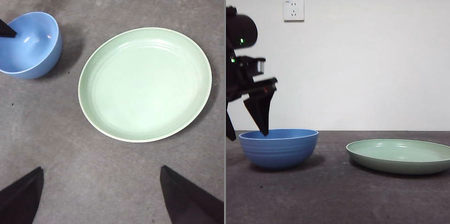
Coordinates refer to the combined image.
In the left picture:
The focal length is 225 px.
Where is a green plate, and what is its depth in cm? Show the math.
Pixel: (145, 82)
Edges: (78, 84), (211, 84)
Size in the image = 211 − 78 = 133 px
Physical size ≈ 19.8 cm
Distance = focal length × physical size ÷ size in the image = 225 × 19.8 ÷ 133 = 33.5 cm
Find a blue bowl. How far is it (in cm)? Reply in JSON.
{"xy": [28, 45], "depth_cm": 45.5}
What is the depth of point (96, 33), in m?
0.441
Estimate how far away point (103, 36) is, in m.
0.433
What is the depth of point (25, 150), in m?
0.380
